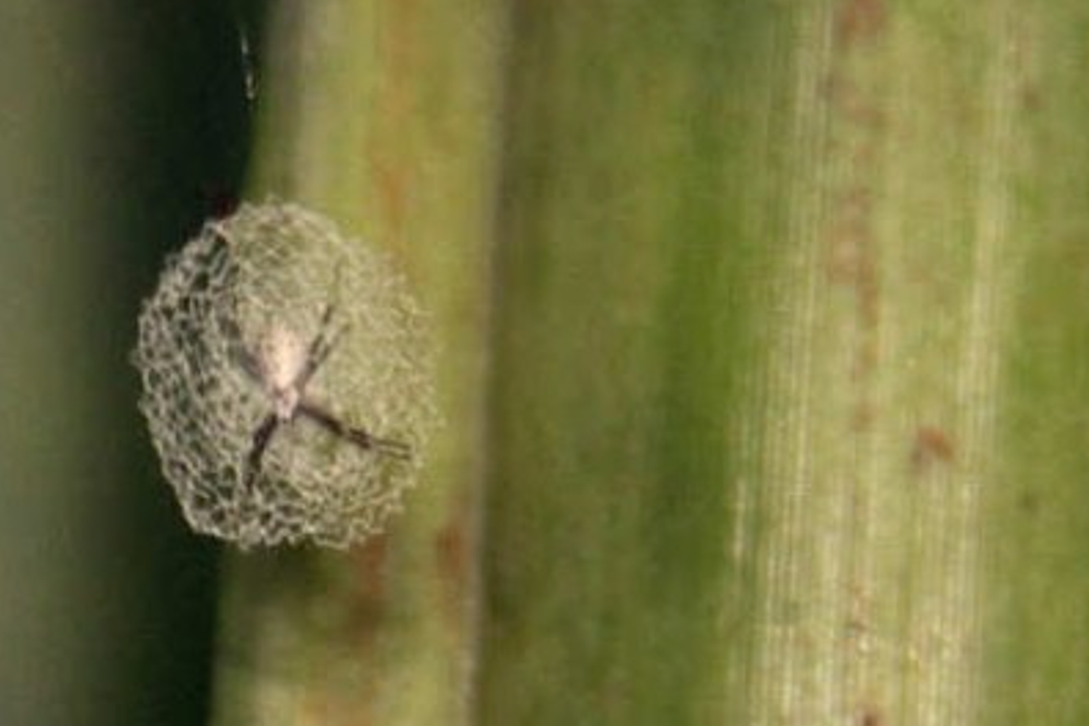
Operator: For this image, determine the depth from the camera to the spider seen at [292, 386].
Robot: Close to 22.5 centimeters.
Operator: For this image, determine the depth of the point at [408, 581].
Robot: Close to 21.9 centimeters.
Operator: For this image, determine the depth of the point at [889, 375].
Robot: Close to 20.6 centimeters.
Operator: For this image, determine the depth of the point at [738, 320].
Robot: Close to 20.8 centimeters.
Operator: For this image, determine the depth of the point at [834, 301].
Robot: Close to 20.7 centimeters.
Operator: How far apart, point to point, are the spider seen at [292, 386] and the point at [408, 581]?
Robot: About 1.7 centimeters.
